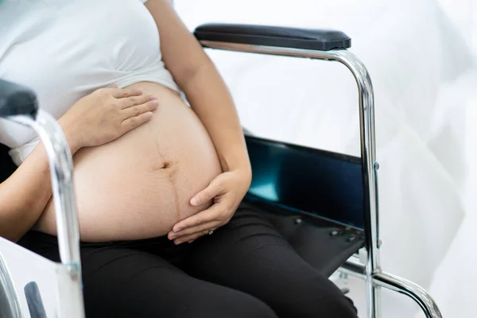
Guess how far the black armrest pad at (x=273, y=36) is from the lens. I'd say 5.3ft.
